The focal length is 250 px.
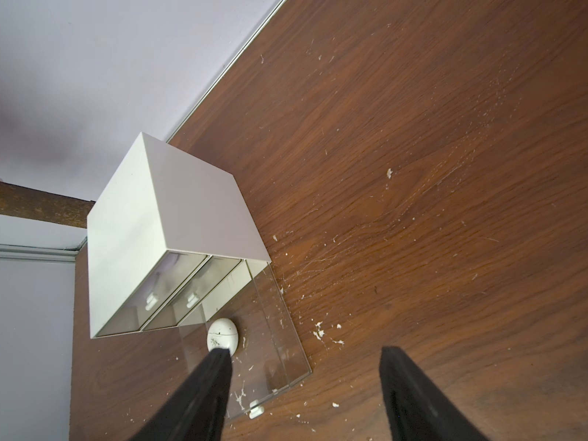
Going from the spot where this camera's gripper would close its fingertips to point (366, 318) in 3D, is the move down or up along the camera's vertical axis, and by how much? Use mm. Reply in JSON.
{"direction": "down", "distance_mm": 44}

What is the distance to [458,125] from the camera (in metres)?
0.245

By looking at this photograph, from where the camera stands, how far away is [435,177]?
0.810ft

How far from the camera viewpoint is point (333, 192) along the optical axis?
0.309 meters

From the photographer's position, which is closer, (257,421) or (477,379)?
(477,379)

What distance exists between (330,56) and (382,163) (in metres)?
0.186

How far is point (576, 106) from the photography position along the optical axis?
0.198 meters

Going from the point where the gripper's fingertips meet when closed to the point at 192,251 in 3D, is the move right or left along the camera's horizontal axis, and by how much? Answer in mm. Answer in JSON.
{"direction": "left", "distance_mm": 102}

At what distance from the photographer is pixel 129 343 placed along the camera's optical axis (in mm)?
504

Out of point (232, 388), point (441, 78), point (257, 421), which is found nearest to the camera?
point (441, 78)

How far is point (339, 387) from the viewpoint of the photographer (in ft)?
0.841

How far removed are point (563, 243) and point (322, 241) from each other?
8.14 inches

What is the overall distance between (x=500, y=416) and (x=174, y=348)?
1.426 feet

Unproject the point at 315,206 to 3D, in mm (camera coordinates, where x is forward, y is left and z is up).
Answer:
(320, -28, 17)

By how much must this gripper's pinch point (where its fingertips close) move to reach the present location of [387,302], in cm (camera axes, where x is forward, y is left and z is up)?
(15.3, -9.4, -2.6)

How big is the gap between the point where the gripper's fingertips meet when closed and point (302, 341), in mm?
213

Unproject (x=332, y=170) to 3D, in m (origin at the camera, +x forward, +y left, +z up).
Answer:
(0.316, -0.050, 0.059)

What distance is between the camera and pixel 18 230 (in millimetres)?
676

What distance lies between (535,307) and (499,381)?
0.061 meters

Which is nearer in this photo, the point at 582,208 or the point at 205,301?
the point at 582,208

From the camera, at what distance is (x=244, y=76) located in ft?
1.530

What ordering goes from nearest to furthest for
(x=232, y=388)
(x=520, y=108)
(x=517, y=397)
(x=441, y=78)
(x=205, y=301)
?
(x=517, y=397) < (x=520, y=108) < (x=441, y=78) < (x=232, y=388) < (x=205, y=301)

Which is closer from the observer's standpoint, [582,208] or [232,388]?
[582,208]

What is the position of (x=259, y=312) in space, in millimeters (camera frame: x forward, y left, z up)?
(334, 47, -117)

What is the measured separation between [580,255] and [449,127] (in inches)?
5.58

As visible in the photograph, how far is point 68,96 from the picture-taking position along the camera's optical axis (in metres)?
0.463

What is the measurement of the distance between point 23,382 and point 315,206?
83.6 centimetres
